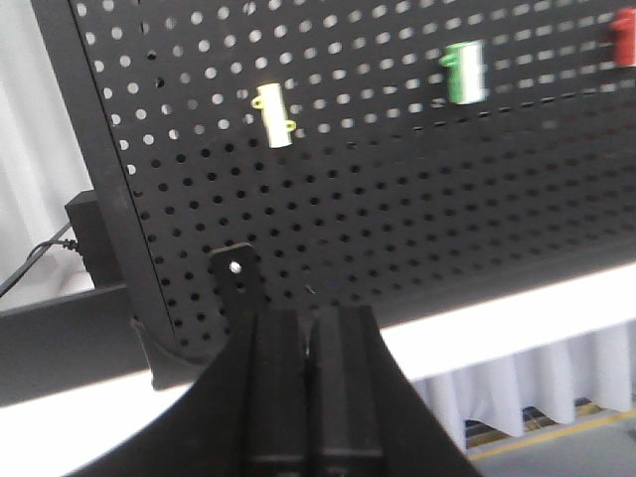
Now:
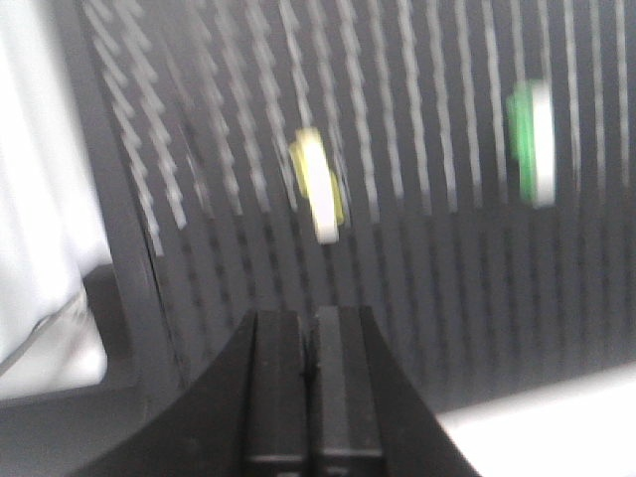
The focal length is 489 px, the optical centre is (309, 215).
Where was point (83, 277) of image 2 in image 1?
[67, 205]
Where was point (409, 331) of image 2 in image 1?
[361, 236]
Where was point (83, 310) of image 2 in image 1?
[73, 237]
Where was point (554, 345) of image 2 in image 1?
[490, 243]
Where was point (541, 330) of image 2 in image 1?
[478, 230]
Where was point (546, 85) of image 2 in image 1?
out of view
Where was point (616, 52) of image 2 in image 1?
out of view
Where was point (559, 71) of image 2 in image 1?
out of view
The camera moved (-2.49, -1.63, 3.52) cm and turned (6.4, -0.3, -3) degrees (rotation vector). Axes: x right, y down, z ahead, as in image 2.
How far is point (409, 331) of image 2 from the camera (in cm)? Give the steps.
In image 1: (361, 236)
Lens distortion: small
Without the rotation = (361, 236) rotated by (-6.4, 0.3, 3) degrees = (362, 294)
Parallax in x = 362 - 409 = -47 px
Pixels from centre = 362 - 309 = 53 px
Depth = (focal length * move right - pixels from centre * move ahead) / parallax = (489 * (-2.49) - 53 * 3.52) / (-47) = (-1217.61 - 186.56) / (-47) = -1404.17 / (-47) = 29.9 cm
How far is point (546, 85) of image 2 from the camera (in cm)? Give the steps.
In image 1: out of view, so can't triangulate
Depth ~ 29.0 cm
